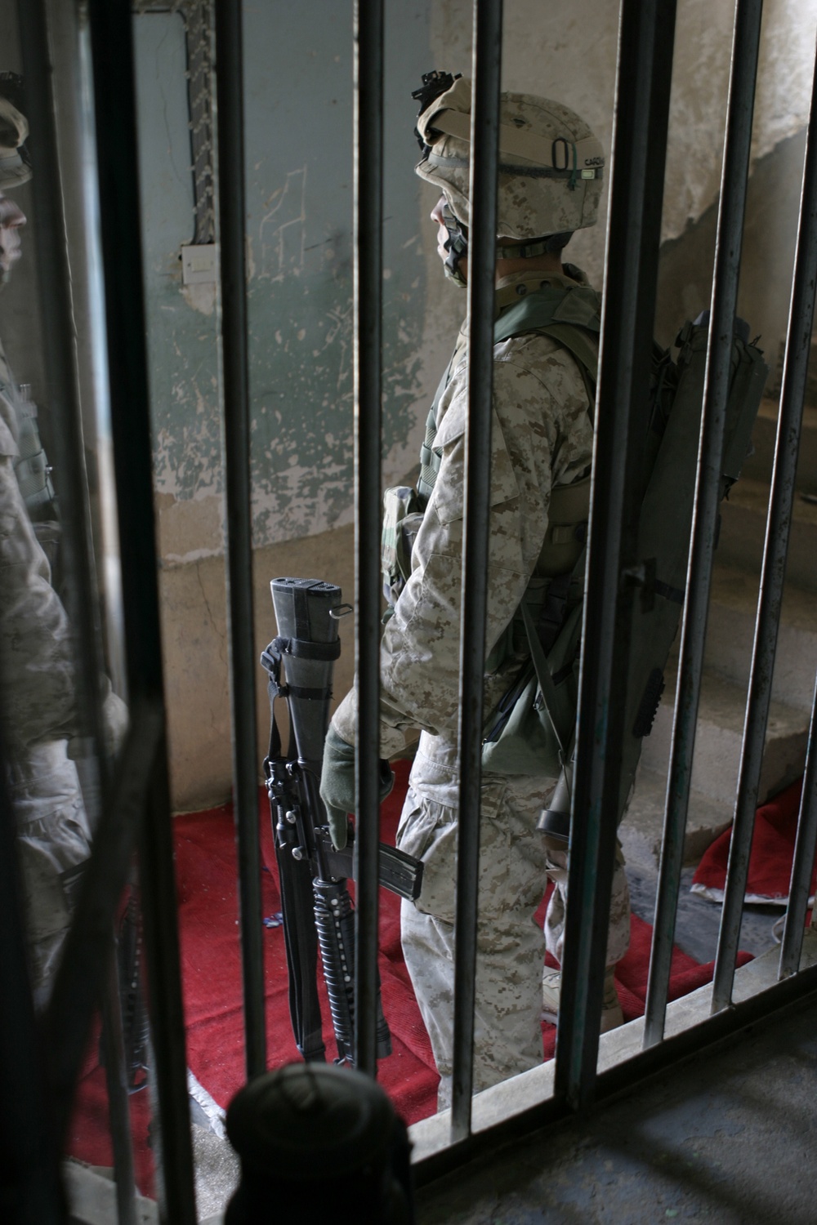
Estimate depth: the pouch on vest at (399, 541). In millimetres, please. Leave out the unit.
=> 2716
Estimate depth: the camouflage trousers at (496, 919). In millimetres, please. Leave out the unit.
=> 2723
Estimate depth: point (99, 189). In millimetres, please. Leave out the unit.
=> 1465
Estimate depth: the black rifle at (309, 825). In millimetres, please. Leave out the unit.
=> 2735
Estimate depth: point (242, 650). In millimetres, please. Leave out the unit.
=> 1707
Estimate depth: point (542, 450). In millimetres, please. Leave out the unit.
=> 2513
